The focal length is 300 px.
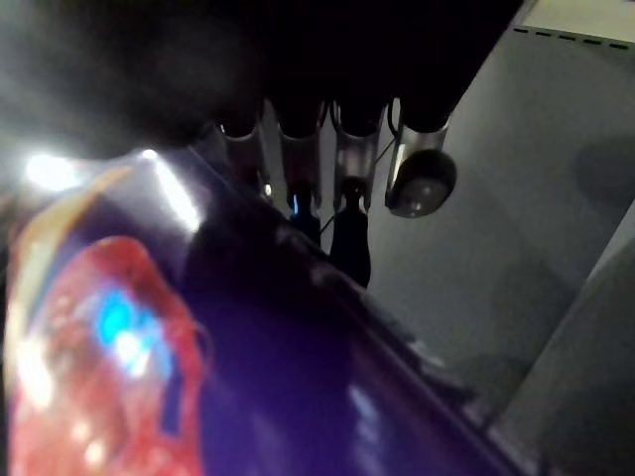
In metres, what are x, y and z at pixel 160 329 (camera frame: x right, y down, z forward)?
(-0.036, 0.019, 0.072)

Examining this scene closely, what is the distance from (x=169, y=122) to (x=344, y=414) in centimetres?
8.0

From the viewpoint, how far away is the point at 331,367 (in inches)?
2.81

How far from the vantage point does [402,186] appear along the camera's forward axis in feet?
0.35

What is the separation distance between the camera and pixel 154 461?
0.07 m

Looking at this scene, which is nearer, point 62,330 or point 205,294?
point 205,294

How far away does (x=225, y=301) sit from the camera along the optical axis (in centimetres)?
6.8

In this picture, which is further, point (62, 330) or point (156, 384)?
point (62, 330)

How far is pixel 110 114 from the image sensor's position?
63 millimetres

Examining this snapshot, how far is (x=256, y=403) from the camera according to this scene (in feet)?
0.19

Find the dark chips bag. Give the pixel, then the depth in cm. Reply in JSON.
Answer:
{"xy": [249, 377], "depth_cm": 6.0}

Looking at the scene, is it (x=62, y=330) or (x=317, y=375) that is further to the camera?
(x=62, y=330)

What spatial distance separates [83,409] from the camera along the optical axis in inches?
3.20

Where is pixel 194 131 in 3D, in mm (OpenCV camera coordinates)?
(-27, -28, 71)

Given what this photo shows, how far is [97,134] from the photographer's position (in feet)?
0.22

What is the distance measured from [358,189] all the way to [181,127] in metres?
0.07

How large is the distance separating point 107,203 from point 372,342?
10.6cm
